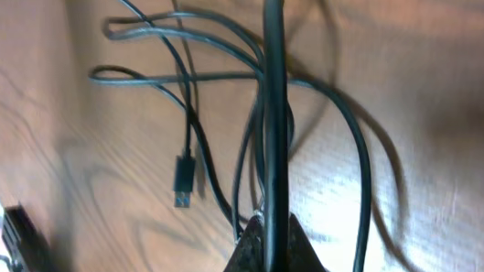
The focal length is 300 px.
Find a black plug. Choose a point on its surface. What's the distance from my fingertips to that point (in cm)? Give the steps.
Where the fingertips would meet: at (266, 243), depth ~ 9.5 cm
Black plug: at (185, 161), depth ~ 24.0 cm
Ahead = object depth - fingertip depth = 24.0 - 9.5 = 14.5 cm
Right of the fingertips ~ -6.6 cm
Down from the fingertips ~ -1.3 cm
Distance = sqrt(ahead**2 + right**2 + down**2) = sqrt(14.5**2 + (-6.6)**2 + (-1.3)**2) = 16.0 cm
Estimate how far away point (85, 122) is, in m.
0.358
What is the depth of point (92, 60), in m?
0.344
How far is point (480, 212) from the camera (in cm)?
12.7
